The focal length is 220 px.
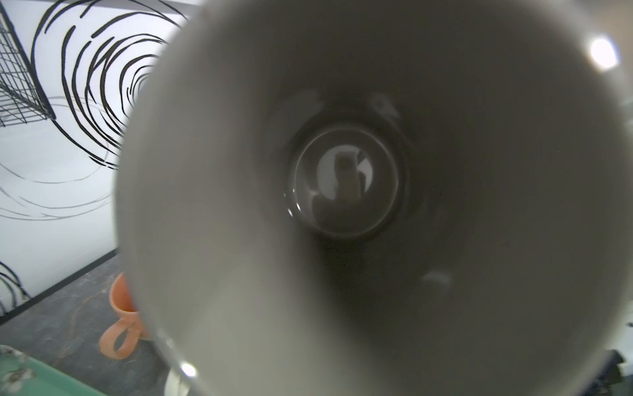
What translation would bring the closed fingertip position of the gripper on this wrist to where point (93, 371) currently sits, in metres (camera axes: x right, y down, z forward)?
(-0.308, 0.172, 0.215)

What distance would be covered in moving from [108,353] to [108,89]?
39.2cm

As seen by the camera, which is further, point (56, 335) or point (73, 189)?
point (73, 189)

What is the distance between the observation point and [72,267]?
42.6 cm

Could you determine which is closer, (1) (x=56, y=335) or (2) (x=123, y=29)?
(1) (x=56, y=335)

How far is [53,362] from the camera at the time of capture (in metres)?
0.311

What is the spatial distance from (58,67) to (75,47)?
0.038 meters

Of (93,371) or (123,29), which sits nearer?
(93,371)

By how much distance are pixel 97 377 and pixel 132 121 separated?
443mm

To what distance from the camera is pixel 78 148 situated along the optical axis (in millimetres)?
382

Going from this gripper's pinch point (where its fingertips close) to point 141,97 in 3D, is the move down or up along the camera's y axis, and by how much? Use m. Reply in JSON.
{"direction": "up", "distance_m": 0.070}

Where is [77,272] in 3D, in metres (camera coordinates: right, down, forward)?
(-0.463, 0.130, 0.431)

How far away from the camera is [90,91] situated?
0.370m

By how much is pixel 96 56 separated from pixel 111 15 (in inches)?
2.57

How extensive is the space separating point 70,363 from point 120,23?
0.496 meters

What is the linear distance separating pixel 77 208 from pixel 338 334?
0.559m

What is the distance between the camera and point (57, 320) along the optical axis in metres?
0.349

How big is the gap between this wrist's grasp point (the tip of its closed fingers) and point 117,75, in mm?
526

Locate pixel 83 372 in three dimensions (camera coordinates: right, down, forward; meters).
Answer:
(-0.321, 0.222, 0.307)

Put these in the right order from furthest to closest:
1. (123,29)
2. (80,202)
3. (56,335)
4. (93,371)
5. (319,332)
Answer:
(80,202), (123,29), (56,335), (93,371), (319,332)

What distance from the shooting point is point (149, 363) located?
12.77 inches

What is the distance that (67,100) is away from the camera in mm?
350

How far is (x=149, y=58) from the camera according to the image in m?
0.423

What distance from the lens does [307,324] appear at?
7.0 cm

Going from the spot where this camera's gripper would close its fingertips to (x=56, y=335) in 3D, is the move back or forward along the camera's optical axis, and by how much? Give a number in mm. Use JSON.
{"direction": "forward", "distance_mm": 241}

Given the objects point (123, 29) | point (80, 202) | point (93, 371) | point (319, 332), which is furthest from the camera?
point (80, 202)

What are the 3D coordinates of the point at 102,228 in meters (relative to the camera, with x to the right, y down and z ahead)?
(-0.434, 0.052, 0.451)
